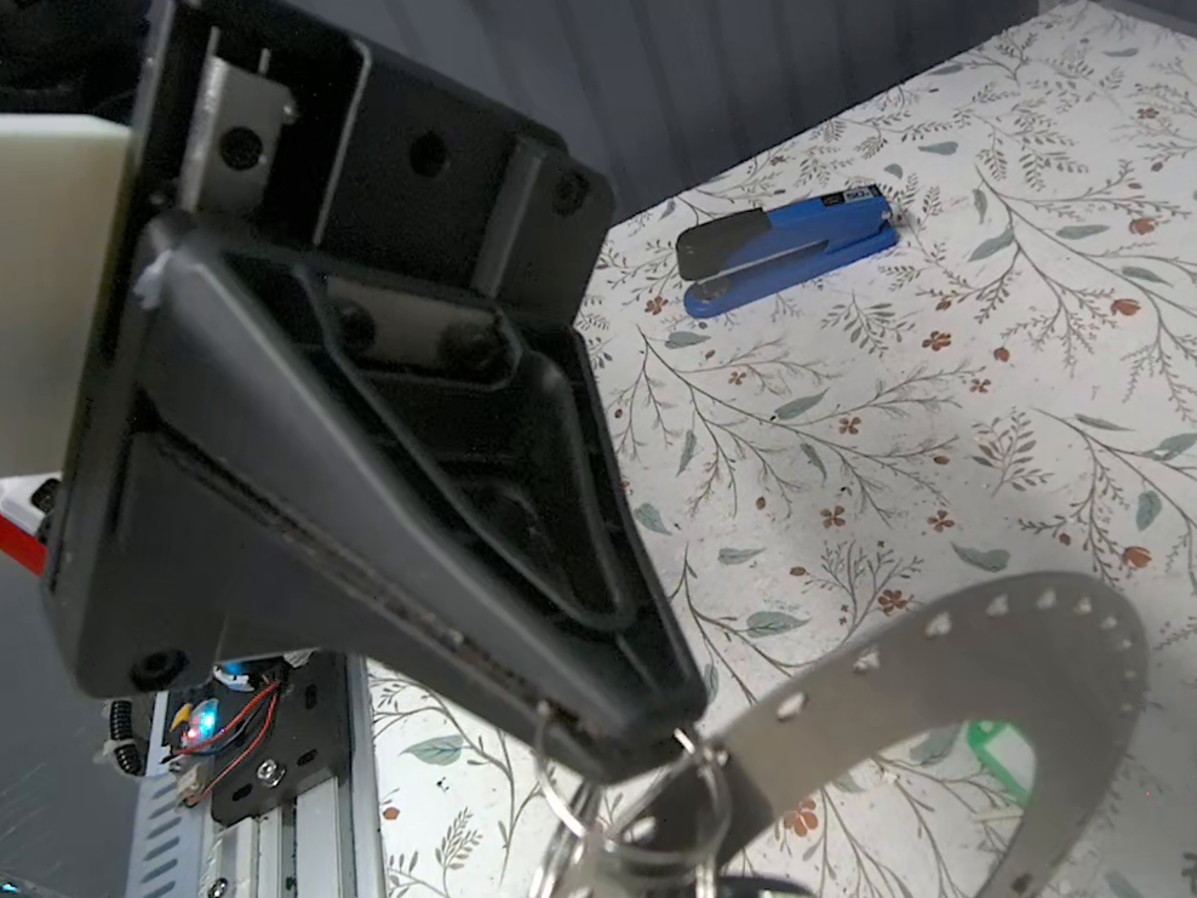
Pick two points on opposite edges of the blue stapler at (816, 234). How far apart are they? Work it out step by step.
Physical size: about 14.8 cm
Edges: (681, 279), (892, 209)
Size in the image = sqrt((892 - 681)^2 + (279 - 209)^2) = 222 px
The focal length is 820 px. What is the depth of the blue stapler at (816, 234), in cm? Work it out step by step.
Distance from the camera = focal length * physical size / size in the image = 820 * 14.8 / 222 = 54.7 cm
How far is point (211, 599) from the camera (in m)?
0.11
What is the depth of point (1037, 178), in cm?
56.9
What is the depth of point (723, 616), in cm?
40.8
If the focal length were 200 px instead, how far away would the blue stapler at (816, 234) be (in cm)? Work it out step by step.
Distance from the camera = focal length * physical size / size in the image = 200 * 14.8 / 222 = 13.3 cm
